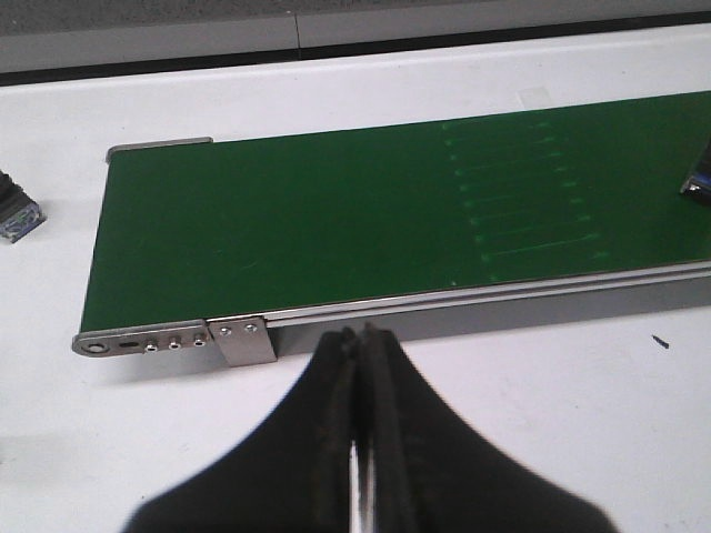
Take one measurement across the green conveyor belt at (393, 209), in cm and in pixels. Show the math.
Actual size ~ 40.3 cm
Opposite edges: (97, 242), (684, 177)
Size in pixels = sqrt((684 - 97)**2 + (242 - 177)**2) = 591 px
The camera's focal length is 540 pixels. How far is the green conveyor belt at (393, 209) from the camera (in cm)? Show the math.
Distance = focal length * actual size / size in pixels = 540 * 40.3 / 591 = 36.8 cm
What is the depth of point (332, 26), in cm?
54.9
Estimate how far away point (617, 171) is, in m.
0.39
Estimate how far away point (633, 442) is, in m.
0.35
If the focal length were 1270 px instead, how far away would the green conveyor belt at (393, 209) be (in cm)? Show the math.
Distance = focal length * actual size / size in pixels = 1270 * 40.3 / 591 = 86.6 cm
